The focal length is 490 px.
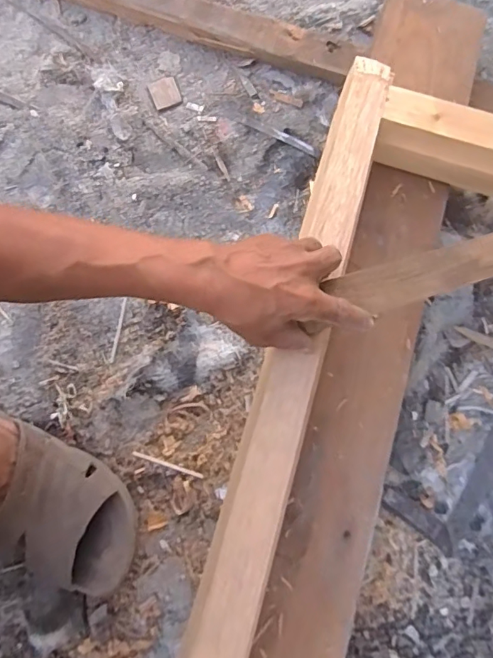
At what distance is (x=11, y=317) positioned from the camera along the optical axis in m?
0.664

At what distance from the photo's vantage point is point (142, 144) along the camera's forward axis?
0.676 metres

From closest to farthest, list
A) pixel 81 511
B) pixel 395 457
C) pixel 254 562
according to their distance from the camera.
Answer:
pixel 254 562, pixel 81 511, pixel 395 457

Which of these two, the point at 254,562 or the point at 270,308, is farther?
the point at 254,562

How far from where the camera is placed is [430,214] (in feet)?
2.034

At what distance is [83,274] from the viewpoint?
39.1cm

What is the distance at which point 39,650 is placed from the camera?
0.658 meters

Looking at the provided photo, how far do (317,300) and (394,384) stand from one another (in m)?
0.221

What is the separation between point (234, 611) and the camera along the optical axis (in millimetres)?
497

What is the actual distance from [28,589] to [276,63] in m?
0.737

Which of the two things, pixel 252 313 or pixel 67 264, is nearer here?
pixel 67 264

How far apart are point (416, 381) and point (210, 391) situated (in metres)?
0.264

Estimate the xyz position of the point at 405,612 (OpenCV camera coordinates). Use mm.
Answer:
(181, 299, 695)

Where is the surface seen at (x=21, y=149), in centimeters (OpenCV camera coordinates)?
(-32.8, -26.7, 66.1)

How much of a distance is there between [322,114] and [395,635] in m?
0.659

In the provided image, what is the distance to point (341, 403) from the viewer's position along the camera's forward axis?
0.607m

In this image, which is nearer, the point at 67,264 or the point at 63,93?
the point at 67,264

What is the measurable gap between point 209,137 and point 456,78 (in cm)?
36.4

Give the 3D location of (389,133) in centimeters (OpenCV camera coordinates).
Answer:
(16.6, -23.3, 53.5)

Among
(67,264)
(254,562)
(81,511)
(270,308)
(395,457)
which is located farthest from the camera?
(395,457)

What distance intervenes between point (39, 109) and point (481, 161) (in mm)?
606

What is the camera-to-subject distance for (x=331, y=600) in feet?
1.994

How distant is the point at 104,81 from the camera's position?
0.656 meters
